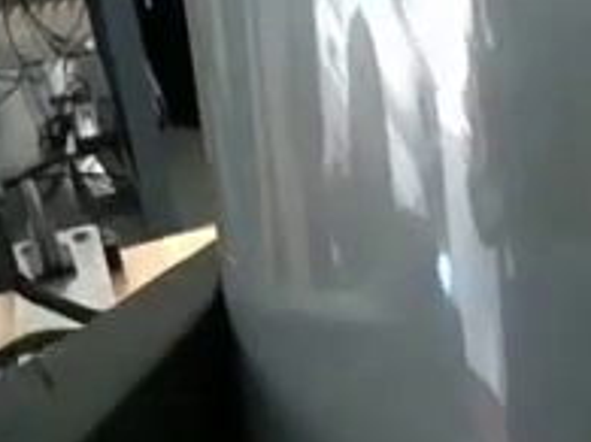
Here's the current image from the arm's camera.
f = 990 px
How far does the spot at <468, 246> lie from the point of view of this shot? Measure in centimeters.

7.1cm from the camera.

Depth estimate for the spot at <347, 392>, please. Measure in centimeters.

7.7cm from the camera.

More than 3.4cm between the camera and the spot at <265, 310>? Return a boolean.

true

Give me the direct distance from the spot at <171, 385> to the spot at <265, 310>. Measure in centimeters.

~0.9cm

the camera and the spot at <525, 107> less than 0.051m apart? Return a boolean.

false

